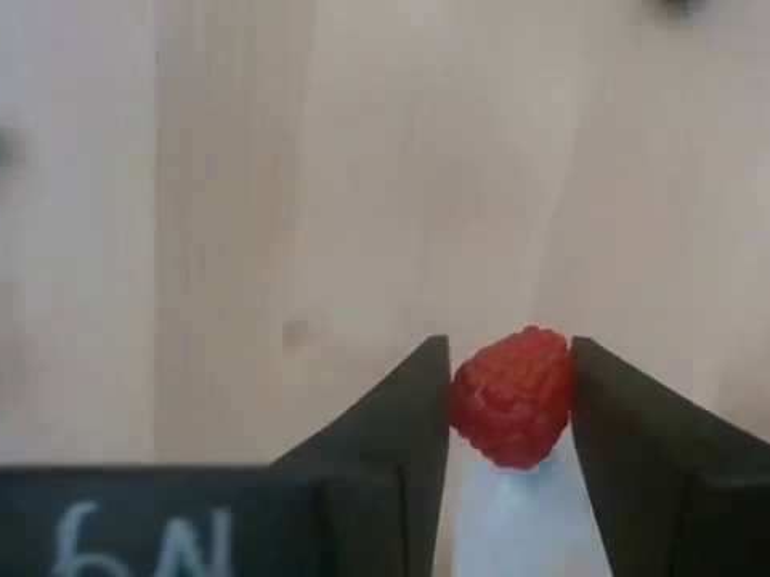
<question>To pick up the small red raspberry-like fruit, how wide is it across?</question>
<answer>2.2 centimetres</answer>
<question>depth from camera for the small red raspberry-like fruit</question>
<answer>9.1 centimetres</answer>
